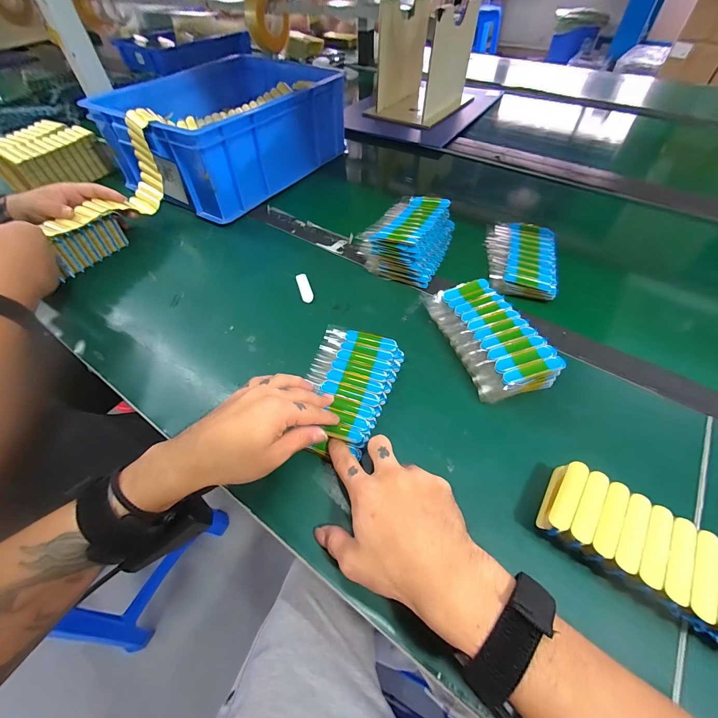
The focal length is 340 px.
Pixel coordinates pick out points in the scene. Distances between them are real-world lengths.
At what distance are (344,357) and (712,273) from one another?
222.4cm

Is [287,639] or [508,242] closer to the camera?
[287,639]

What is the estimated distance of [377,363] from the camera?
1.250 feet

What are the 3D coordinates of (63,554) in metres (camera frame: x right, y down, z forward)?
(-0.190, 0.126, 0.216)

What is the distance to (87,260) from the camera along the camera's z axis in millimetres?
522

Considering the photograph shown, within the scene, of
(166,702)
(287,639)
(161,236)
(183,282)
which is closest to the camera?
(287,639)

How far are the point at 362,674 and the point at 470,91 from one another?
1396 millimetres

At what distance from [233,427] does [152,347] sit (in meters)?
0.256

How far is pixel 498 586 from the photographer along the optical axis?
0.196m

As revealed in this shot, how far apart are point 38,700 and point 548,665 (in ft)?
3.756

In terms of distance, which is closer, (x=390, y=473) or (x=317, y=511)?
(x=390, y=473)

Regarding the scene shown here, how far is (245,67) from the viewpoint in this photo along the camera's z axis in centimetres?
74.7

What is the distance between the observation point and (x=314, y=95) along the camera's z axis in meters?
0.631

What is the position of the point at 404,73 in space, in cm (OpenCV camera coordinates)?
(13.2, -82.1, 96.5)

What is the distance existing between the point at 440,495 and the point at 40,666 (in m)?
1.073

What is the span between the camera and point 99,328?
18.05 inches

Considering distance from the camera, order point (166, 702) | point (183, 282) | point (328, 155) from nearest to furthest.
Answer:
point (183, 282) < point (328, 155) < point (166, 702)

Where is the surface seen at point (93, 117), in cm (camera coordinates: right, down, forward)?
(-45.7, -41.6, 57.8)

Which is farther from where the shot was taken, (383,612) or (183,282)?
(183,282)

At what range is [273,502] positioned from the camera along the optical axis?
1.057 ft

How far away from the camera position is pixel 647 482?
317 mm

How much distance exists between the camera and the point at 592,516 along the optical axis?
0.853 feet

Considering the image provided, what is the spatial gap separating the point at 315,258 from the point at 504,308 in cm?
28.8
